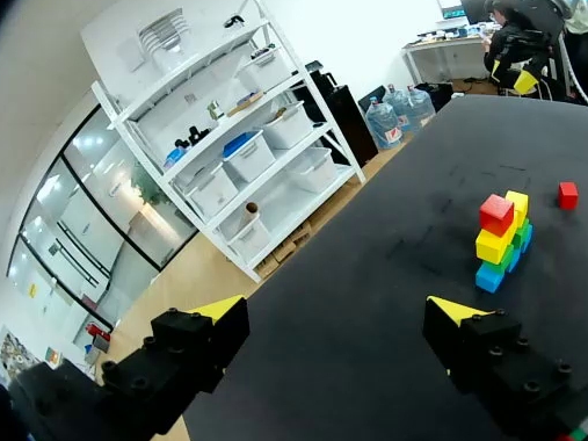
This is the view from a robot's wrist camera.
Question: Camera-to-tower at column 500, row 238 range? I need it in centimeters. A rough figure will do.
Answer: 19

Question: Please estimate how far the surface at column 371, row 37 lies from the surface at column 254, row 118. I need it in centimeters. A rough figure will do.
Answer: 149

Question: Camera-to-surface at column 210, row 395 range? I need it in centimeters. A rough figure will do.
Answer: 35

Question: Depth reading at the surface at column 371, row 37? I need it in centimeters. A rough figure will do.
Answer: 188

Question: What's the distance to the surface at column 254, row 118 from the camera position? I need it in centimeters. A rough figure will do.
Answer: 180

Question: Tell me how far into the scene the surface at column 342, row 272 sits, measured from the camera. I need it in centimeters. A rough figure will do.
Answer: 41

